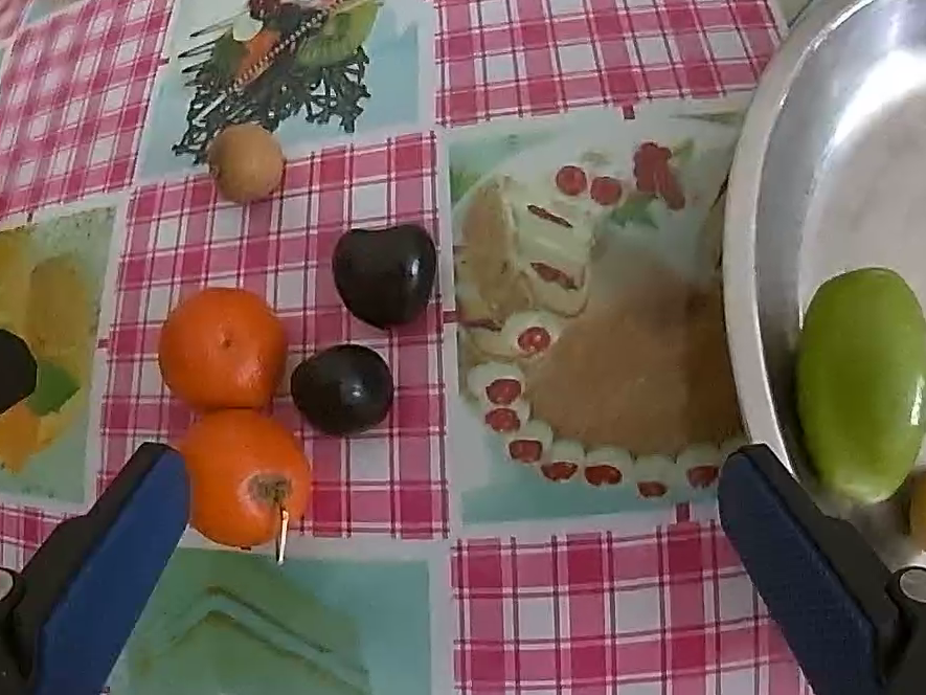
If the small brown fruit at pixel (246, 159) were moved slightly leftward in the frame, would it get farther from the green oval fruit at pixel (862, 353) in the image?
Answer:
Yes.
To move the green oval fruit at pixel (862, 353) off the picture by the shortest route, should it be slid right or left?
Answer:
Right.
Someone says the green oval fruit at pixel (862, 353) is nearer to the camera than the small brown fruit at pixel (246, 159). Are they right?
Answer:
Yes.
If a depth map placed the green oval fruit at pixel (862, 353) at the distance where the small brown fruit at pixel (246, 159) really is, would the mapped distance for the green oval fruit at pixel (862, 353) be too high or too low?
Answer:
Too high.
